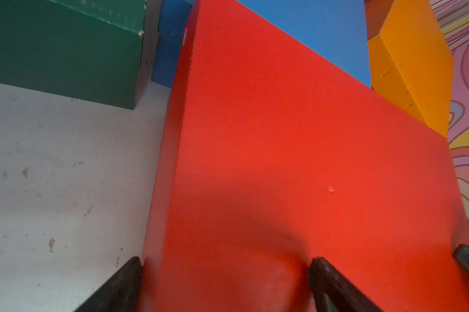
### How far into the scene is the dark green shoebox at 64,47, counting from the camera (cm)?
12.1cm

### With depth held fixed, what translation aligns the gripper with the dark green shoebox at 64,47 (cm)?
left: 10.4cm, up: 9.6cm

